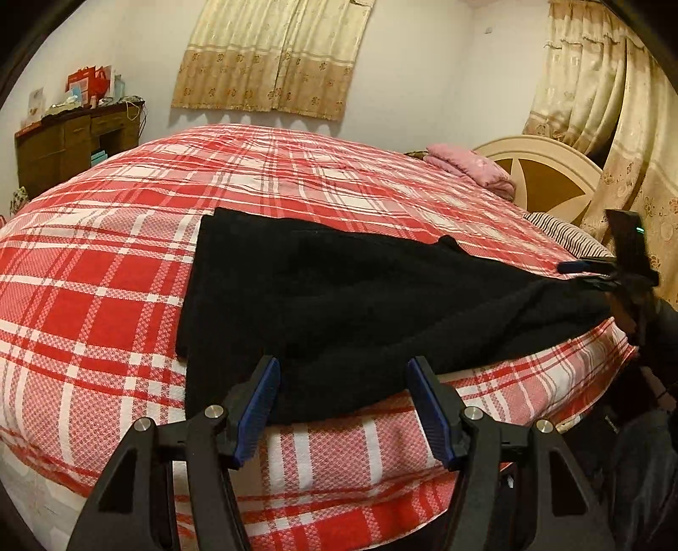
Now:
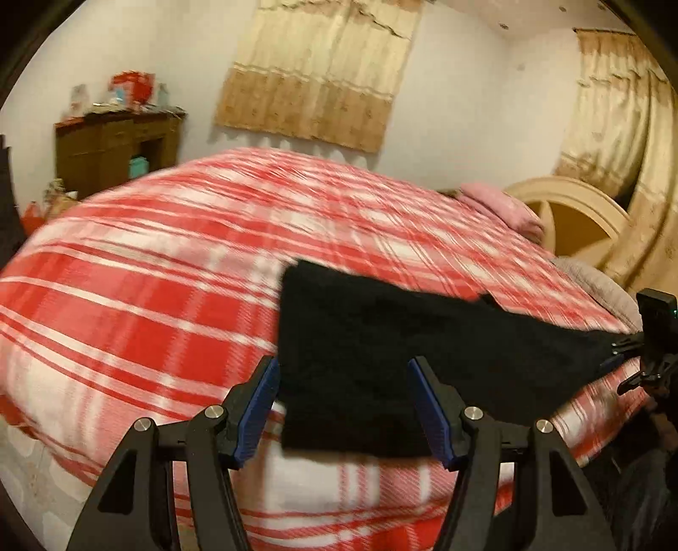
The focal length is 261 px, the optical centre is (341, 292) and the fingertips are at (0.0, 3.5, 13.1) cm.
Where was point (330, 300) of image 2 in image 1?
[252, 246]
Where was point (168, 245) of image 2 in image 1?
[97, 217]
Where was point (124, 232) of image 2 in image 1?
[63, 215]
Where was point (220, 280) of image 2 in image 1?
[141, 242]
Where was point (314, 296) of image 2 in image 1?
[234, 245]
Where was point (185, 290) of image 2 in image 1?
[105, 256]
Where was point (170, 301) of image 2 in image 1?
[89, 270]
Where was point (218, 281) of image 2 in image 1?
[138, 243]
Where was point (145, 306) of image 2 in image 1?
[66, 278]
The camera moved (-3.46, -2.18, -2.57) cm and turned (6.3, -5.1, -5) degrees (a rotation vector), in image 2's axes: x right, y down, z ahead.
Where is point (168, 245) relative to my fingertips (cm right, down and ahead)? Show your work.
In image 1: (97, 217)
Lens distortion: too large to triangulate
Estimated depth ≈ 18.9 cm
Right of the camera ≈ -15.2 cm
Down from the camera ≈ -4.1 cm
From the fingertips = (right, down, depth) - fingertips = (-15.2, -4.1, 18.9) - (0.0, 3.5, 13.1) = (-15.2, -7.6, 5.8) cm
Between the fingers? no
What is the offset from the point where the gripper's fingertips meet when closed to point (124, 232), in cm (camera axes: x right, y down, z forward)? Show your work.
In image 1: (63, 215)
Lens distortion: too large to triangulate
Estimated depth ≈ 18.3 cm
Right of the camera ≈ -21.2 cm
Down from the camera ≈ -5.8 cm
From the fingertips = (right, down, depth) - fingertips = (-21.2, -5.8, 18.3) - (0.0, 3.5, 13.1) = (-21.2, -9.3, 5.2) cm
Between the fingers? no
